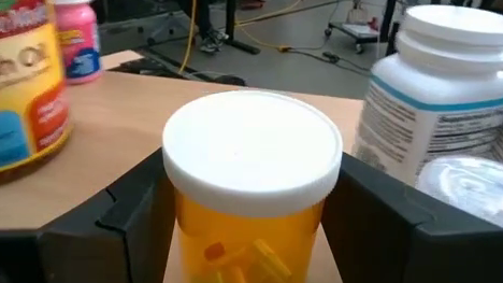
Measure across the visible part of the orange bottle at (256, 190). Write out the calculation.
Actual size: about 3.4 cm
Opposite edges: (175, 190), (331, 190)
Size in the image = 331 - 175 = 156 px
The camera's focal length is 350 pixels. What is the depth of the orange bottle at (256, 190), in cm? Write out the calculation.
Distance from the camera = focal length * actual size / size in the image = 350 * 3.4 / 156 = 7.6 cm
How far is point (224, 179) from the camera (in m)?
0.07
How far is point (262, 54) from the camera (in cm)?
314.6
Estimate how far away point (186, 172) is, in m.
0.07
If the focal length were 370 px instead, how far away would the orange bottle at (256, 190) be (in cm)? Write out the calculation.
Distance from the camera = focal length * actual size / size in the image = 370 * 3.4 / 156 = 8.1 cm
